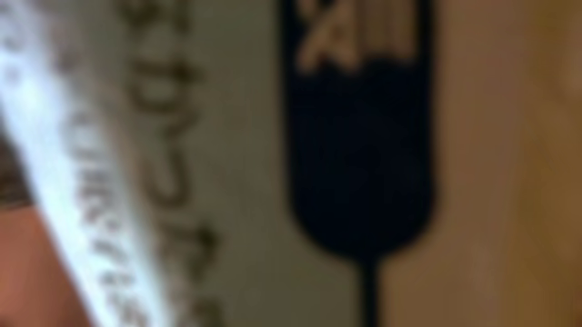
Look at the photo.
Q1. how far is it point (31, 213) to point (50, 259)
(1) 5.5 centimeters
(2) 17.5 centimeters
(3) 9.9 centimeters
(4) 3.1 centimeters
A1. 3

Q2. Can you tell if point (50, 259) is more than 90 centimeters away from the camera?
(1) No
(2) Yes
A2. 1

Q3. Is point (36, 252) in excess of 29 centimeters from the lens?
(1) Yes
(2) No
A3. 1

